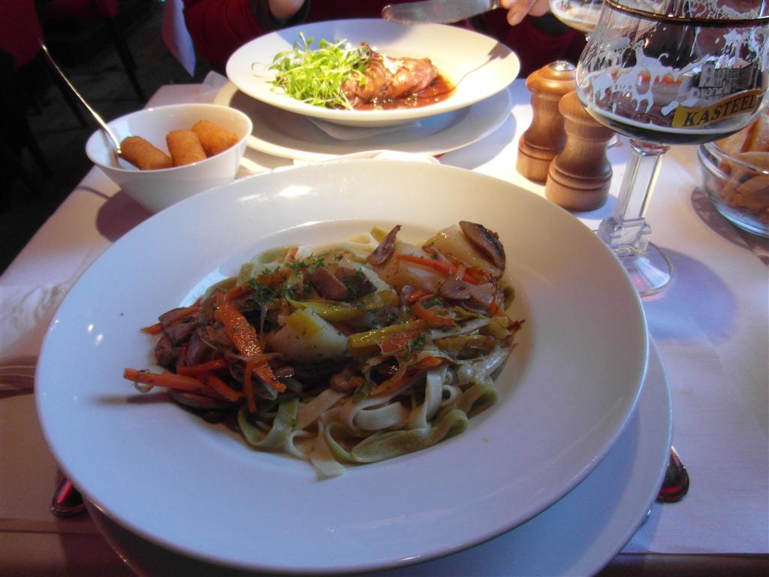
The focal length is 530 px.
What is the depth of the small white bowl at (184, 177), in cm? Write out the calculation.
Edges: (108, 177), (248, 117)
True size ≈ 12.4 cm
Size in pixels = √((248 − 108)² + (177 − 117)²) = 152 px
Distance from the camera = focal length × true size / size in pixels = 530 × 12.4 / 152 = 43.2 cm
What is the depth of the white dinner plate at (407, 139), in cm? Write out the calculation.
Edges: (215, 103), (510, 110)
True size ≈ 32.9 cm
Size in pixels = √((510 − 215)² + (110 − 103)²) = 295 px
Distance from the camera = focal length × true size / size in pixels = 530 × 32.9 / 295 = 59.1 cm
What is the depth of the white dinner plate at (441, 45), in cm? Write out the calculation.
Edges: (226, 72), (519, 72)
True size ≈ 31.8 cm
Size in pixels = 519 − 226 = 293 px
Distance from the camera = focal length × true size / size in pixels = 530 × 31.8 / 293 = 57.5 cm
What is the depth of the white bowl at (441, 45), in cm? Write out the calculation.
Edges: (225, 72), (520, 72)
True size ≈ 32.1 cm
Size in pixels = 520 − 225 = 295 px
Distance from the camera = focal length × true size / size in pixels = 530 × 32.1 / 295 = 57.7 cm
